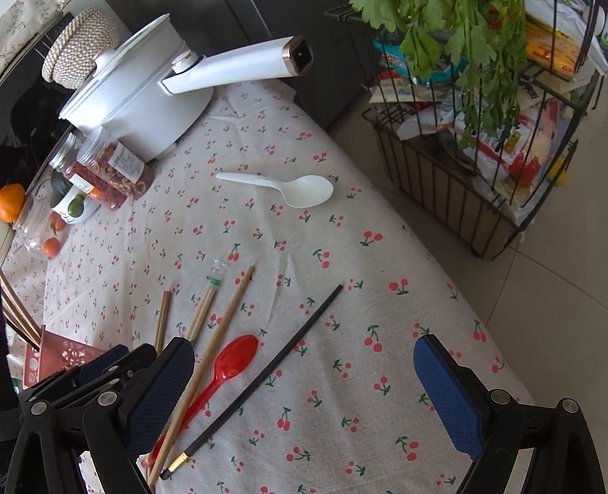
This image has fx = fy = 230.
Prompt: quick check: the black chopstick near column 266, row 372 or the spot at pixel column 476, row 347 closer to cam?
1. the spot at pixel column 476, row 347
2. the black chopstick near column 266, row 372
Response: 1.

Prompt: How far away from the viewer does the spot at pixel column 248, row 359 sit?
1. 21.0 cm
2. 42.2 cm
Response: 1.

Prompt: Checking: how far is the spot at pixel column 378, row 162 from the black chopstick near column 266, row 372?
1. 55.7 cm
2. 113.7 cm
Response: 1.

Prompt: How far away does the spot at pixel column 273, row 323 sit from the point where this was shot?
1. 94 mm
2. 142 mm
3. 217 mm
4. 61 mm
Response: 3.

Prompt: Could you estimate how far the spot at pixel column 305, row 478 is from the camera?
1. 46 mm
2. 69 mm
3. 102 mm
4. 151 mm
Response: 4.

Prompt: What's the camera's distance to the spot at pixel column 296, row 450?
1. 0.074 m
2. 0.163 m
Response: 2.

